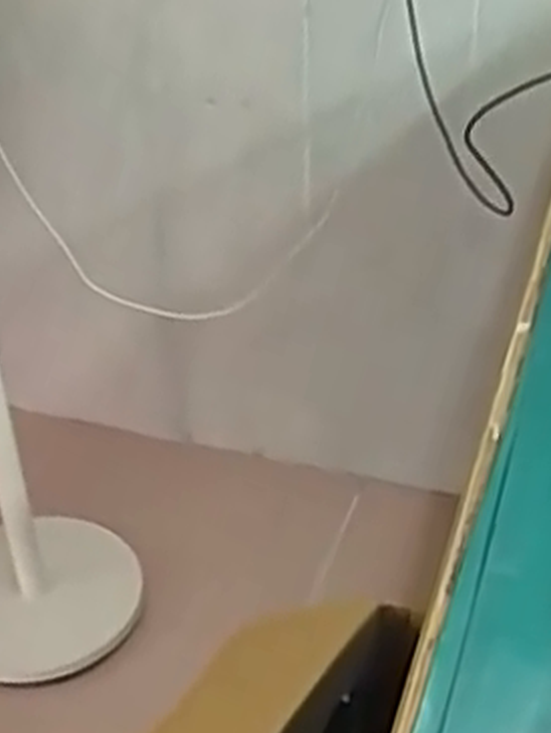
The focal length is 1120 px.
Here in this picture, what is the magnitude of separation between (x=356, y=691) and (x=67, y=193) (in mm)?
828

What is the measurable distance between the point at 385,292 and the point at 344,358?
132 mm

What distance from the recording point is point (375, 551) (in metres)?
1.86

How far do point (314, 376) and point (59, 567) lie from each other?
441mm

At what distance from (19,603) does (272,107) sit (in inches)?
28.10

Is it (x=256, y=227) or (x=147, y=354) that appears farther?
(x=147, y=354)

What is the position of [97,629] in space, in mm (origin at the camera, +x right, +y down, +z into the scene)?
(-234, 347, 1449)

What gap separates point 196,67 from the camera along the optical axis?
143.1 cm

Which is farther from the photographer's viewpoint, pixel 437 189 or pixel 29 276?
pixel 29 276

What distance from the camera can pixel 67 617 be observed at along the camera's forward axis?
1.46 m

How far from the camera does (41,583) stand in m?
1.48

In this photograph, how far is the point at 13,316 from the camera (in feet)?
5.55

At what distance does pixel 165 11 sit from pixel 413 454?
675 mm

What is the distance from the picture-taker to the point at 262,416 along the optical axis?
165.4 cm

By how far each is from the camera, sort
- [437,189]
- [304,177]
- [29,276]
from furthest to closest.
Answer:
[29,276] > [304,177] > [437,189]

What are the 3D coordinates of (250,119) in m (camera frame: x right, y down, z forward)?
(-0.033, -0.307, 1.426)

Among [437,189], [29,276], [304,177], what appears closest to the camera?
[437,189]

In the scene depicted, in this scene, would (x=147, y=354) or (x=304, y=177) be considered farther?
(x=147, y=354)

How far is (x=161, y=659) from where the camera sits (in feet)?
4.62

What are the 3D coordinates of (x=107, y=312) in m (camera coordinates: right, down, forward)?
(-0.247, -0.079, 1.640)

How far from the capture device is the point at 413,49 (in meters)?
1.29

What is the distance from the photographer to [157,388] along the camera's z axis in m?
1.70

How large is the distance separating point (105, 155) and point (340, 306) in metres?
0.38
